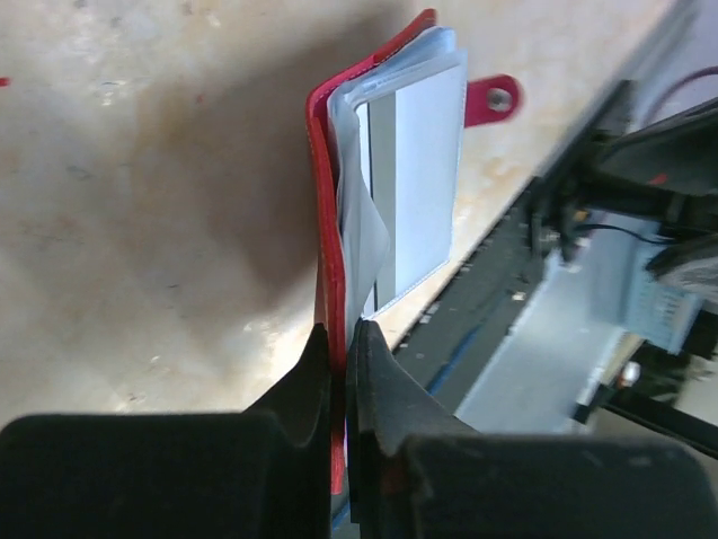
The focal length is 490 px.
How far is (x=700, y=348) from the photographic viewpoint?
4.759m

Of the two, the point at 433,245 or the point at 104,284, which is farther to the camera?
the point at 433,245

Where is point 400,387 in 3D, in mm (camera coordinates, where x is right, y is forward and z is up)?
(8, 97, -23)

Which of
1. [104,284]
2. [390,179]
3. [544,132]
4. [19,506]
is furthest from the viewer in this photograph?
[544,132]

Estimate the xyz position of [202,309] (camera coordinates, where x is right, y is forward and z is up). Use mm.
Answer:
(-55, 170, -14)

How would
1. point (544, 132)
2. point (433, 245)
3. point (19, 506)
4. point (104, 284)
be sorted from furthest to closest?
point (544, 132)
point (433, 245)
point (104, 284)
point (19, 506)

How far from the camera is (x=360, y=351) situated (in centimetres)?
11.9

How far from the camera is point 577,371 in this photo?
68.8 cm

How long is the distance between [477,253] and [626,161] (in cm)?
14.5

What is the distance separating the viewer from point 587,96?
1.304 ft

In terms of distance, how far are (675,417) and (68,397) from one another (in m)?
4.713

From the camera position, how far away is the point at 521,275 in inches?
15.42

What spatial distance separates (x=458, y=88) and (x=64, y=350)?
0.151 metres

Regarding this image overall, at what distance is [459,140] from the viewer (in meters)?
0.185

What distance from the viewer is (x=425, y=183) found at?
18.2 centimetres

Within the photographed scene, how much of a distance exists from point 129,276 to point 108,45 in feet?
0.210

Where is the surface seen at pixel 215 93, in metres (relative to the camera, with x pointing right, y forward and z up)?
(-0.044, 0.148, 0.054)

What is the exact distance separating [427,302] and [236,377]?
14.0 centimetres

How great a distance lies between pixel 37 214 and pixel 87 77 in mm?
37

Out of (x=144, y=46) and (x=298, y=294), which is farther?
(x=298, y=294)

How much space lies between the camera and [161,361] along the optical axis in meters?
0.164

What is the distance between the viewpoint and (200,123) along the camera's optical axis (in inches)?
5.80

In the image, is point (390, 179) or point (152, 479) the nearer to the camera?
point (152, 479)
